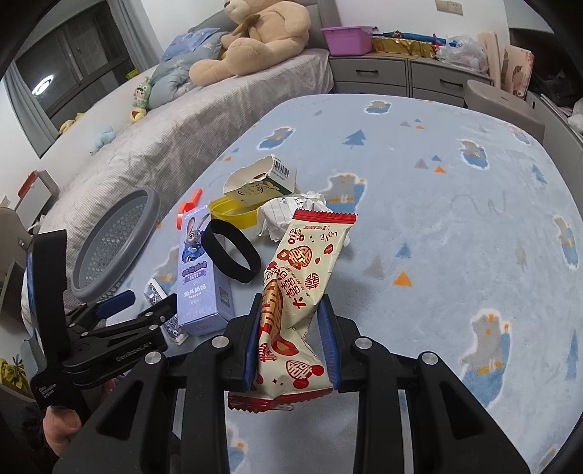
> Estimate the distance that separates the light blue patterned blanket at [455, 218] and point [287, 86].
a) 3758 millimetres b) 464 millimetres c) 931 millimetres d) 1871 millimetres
c) 931 millimetres
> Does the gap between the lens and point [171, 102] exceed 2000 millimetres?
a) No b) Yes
a) No
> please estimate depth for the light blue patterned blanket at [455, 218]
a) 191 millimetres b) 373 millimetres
a) 191 millimetres
